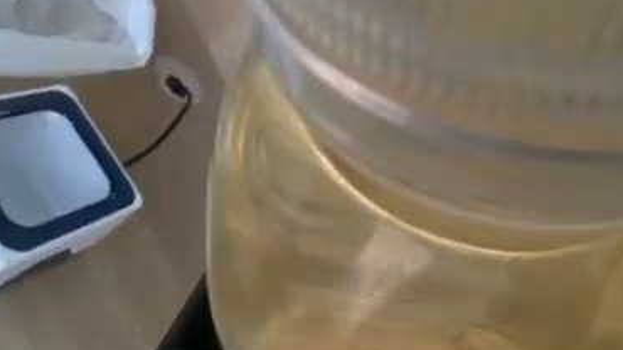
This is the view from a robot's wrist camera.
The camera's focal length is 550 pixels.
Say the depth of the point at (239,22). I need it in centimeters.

63.6 centimeters.

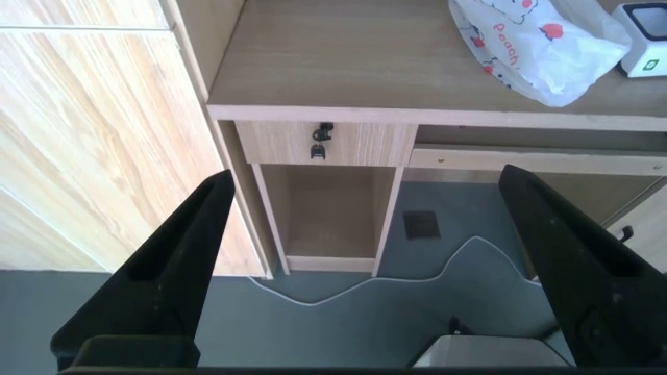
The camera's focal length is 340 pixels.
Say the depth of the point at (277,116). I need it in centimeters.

53.6 centimeters.

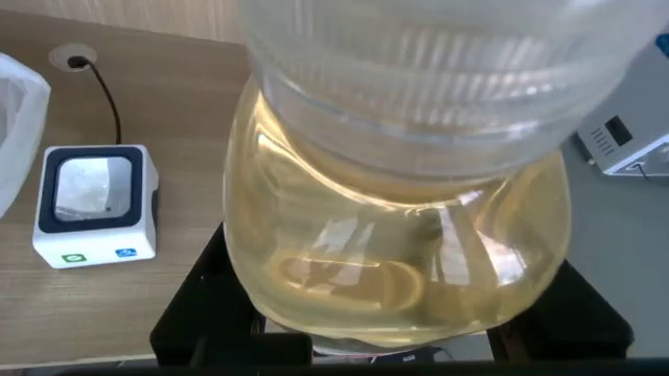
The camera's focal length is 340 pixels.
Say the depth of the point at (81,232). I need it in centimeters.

27.9 centimeters.

